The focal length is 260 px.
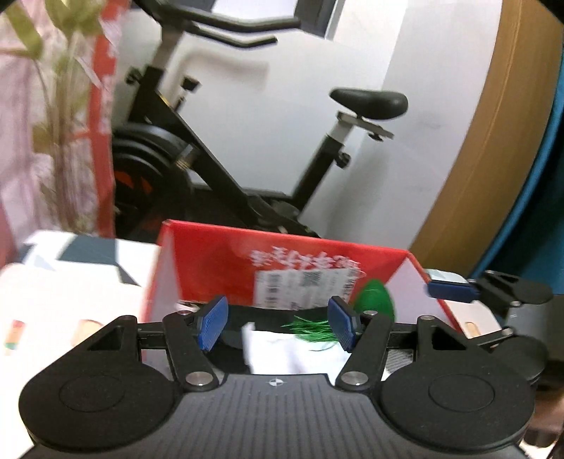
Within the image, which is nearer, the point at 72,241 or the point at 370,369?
the point at 370,369

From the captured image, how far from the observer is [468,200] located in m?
0.562

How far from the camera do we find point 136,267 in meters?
0.352

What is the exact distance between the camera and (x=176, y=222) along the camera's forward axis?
0.247 metres

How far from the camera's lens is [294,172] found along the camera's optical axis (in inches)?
43.90

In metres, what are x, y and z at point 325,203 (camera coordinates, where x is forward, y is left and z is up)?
(1.252, -0.232, 0.169)

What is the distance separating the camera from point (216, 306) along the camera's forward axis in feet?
0.403

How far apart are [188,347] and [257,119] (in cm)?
102.1

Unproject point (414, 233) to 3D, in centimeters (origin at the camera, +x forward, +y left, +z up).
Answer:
(72.2, -41.6, 1.4)

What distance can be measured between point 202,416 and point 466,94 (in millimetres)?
831

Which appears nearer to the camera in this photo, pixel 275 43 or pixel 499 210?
pixel 499 210

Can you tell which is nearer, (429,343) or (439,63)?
(429,343)

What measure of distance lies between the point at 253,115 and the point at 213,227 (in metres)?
0.838

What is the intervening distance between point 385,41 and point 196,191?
97.8cm

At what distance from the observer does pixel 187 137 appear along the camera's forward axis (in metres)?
0.711

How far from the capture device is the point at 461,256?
693mm

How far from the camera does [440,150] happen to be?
62.9 centimetres

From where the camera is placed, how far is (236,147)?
3.330 ft

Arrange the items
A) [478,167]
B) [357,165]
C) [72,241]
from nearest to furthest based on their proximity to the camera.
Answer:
[72,241]
[478,167]
[357,165]

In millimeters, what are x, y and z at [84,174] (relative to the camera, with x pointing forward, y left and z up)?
(464, 434, 143)

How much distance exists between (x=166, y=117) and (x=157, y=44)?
0.388 meters

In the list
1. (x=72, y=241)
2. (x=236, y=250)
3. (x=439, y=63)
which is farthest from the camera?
(x=439, y=63)

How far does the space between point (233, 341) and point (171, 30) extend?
755 millimetres
